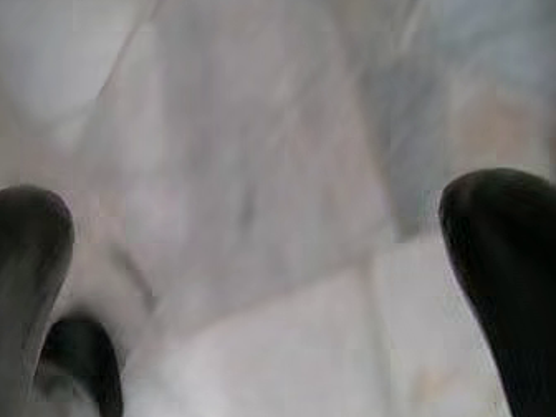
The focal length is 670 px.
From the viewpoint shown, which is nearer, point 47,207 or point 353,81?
point 47,207

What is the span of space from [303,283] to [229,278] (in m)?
0.071

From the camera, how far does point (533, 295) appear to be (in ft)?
0.278

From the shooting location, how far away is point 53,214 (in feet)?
0.315

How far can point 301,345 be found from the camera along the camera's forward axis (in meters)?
0.645

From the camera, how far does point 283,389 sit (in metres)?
0.641

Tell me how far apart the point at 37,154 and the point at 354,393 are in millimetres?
381

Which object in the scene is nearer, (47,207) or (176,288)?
(47,207)

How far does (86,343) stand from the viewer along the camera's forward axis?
58.2 centimetres

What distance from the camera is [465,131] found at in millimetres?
675

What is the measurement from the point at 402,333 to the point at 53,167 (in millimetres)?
371

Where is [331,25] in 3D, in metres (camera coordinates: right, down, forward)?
(0.050, -0.178, 0.662)

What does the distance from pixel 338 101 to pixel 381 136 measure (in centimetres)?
5.3

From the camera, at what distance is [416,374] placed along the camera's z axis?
660 millimetres

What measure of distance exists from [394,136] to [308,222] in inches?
4.65

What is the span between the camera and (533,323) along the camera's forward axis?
0.085m

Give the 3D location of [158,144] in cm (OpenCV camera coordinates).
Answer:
(-11.6, -6.2, 63.2)

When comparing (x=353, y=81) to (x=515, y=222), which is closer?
(x=515, y=222)

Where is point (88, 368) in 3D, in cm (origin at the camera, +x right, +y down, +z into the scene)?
(-16.4, 13.8, 55.8)

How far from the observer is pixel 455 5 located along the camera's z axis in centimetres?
68.0
